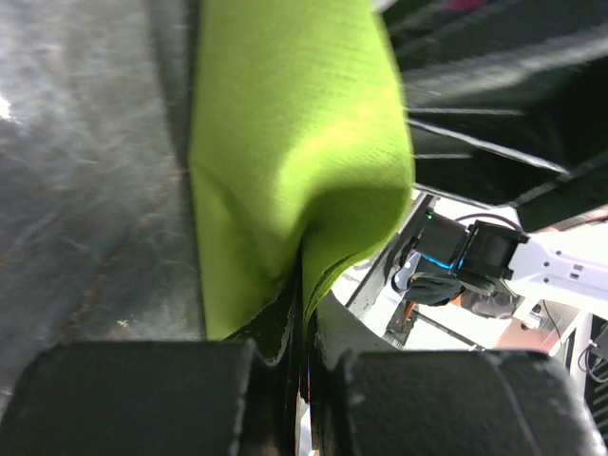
Of point [313, 332] and point [202, 265], the one sitting further away is point [202, 265].
Of point [37, 291] and point [150, 243], the one sitting further away is point [150, 243].
Of point [28, 315] and point [163, 338], the one sitting further away is point [163, 338].
The direct distance between point [28, 315] and point [163, 338] works out to 50 millimetres.
The actual distance between point [202, 265] and point [313, 332] is close to 45 millimetres.
The distance from point [150, 243] to point [594, 249] is 446 millimetres.
The range from the camera to point [594, 249] is 384 millimetres.
